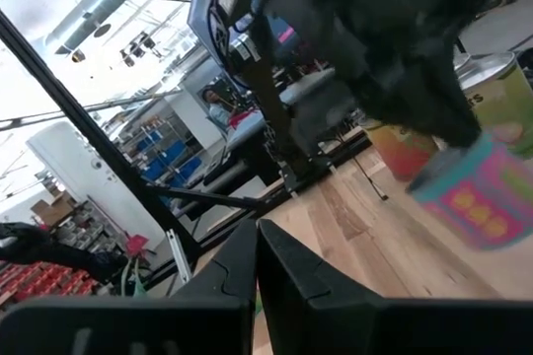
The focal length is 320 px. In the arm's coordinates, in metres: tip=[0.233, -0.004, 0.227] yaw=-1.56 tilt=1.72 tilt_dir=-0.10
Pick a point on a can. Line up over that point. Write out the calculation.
Can: at (474, 186)
Going straight down, the gripper lands: below the image
Offset right in the image ~ 0.125 m
Offset up in the image ~ 0.110 m
Image right, in the arm's axes = (cos(yaw), sin(yaw)) = (cos(-1.56), sin(-1.56)) = (0.011, -1.000)
Image up, in the arm's axes = (-sin(yaw), cos(yaw)) = (1.000, 0.011)
Move = offset right * image right + offset up * image up = 0.125 * (0.011, -1.000) + 0.110 * (1.000, 0.011) = (0.111, -0.124) m
Target = tip + move = (0.233, -0.004) + (0.111, -0.124) = (0.344, -0.128) m
Distance to move = sqrt(0.111**2 + (-0.124)**2) = 0.166 m
Lined up to begin with (within 0.02 m)? 0.166 >= 0.02, so no
